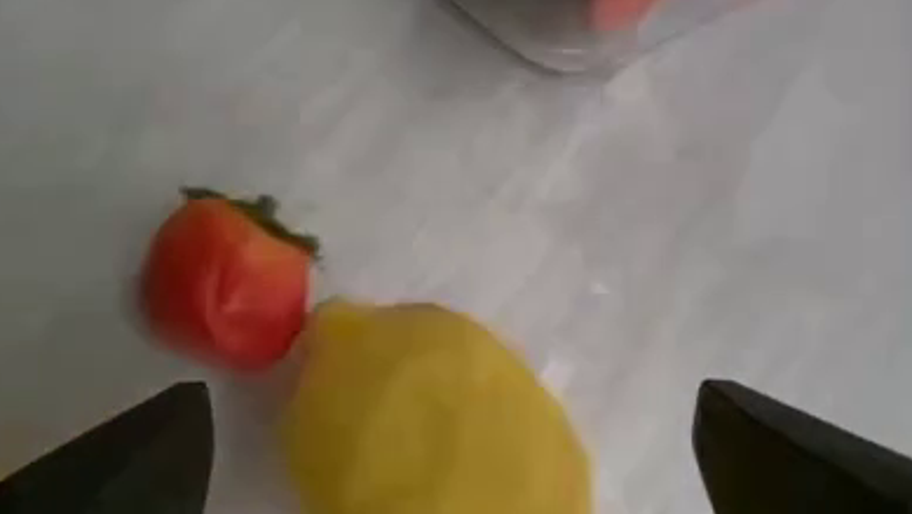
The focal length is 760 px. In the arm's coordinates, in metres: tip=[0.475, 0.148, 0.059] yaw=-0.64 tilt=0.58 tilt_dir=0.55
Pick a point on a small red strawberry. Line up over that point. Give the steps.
Small red strawberry: pixel (228, 282)
Spot straight below the gripper: (439, 421)
Gap right in the image ~ -0.032 m
Gap up in the image ~ 0.023 m
Image right, in the arm's axes = (cos(yaw), sin(yaw)) = (cos(-0.64), sin(-0.64)) = (0.802, -0.597)
Image up, in the arm's axes = (-sin(yaw), cos(yaw)) = (0.597, 0.802)
Move = gap right * image right + gap up * image up = -0.032 * (0.802, -0.597) + 0.023 * (0.597, 0.802) = (-0.012, 0.038) m
Goal = tip + move = (0.475, 0.148) + (-0.012, 0.038) = (0.463, 0.186) m
Length of the move = sqrt((-0.012)**2 + 0.038**2) = 0.040 m
Lined up to begin with (within 0.02 m)? 0.040 >= 0.02, so no
